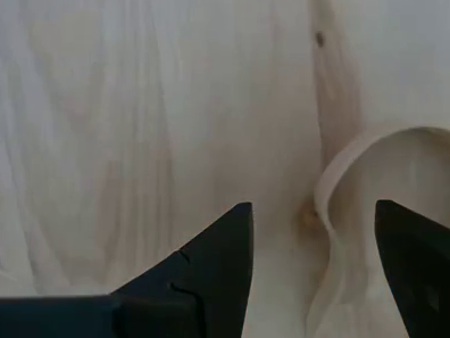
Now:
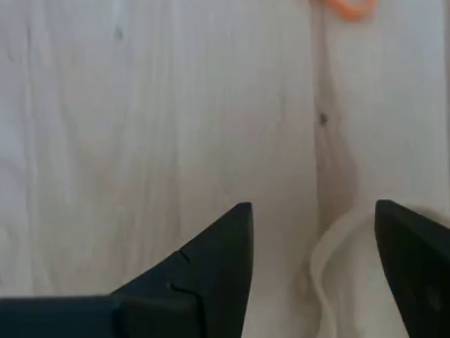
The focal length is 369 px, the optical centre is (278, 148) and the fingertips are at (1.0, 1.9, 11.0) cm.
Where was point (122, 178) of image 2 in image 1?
[105, 120]
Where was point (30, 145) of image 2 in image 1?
[1, 87]
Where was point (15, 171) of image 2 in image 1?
out of view
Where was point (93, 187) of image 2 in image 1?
[75, 132]
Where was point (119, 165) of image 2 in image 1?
[101, 107]
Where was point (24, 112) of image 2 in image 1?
out of view
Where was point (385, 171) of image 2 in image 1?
[392, 94]
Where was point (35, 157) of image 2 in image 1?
[9, 101]
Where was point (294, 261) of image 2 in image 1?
[296, 196]
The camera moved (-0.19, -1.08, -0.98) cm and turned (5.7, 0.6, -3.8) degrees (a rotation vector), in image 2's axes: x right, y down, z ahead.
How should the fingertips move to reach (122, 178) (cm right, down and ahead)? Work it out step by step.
In image 1: (105, 120)
Lens distortion: small
Corrected for the turn = (105, 120) rotated by (-5.7, -0.6, 3.8) degrees = (102, 145)
Shift in y = 145 - 178 = -33 px
Pixels from centre = 145 - 148 = -3 px
Depth = (focal length * move down - pixels from centre * move ahead) / shift = (369 * (-1.08) - (-3) * (-0.98)) / (-33) = (-398.52 - 2.94) / (-33) = -401.46 / (-33) = 12.2 cm
Right of the camera = (x - centre x) * depth / focal length = (122 - 278) * 12.2 / 369 = -5.2 cm
Down from the camera = (y - centre y) * depth / focal length = (178 - 148) * 12.2 / 369 = 1.0 cm
Offset = (right, down, depth) - fingertips = (-5.2, 1.0, 12.2) - (1.0, 1.9, 11.0) = (-6.2, -0.9, 1.2) cm
If I closed now, would that point be between the fingertips? no
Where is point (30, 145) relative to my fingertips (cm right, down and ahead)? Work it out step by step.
In image 1: (1, 87)
Lens distortion: small
Corrected for the turn = (1, 87) rotated by (-5.7, -0.6, 3.8) degrees = (2, 106)
Shift in y = 106 - 145 = -39 px
Pixels from centre = 106 - 148 = -42 px
Depth = (focal length * move down - pixels from centre * move ahead) / shift = (369 * (-1.08) - (-42) * (-0.98)) / (-39) = (-398.52 - 41.16) / (-39) = -439.68 / (-39) = 11.3 cm
Right of the camera = (x - centre x) * depth / focal length = (30 - 278) * 11.3 / 369 = -7.6 cm
Down from the camera = (y - centre y) * depth / focal length = (145 - 148) * 11.3 / 369 = -0.1 cm
Offset = (right, down, depth) - fingertips = (-7.6, -0.1, 11.3) - (1.0, 1.9, 11.0) = (-8.6, -2.0, 0.3) cm
If I closed now, would that point be between the fingertips? no
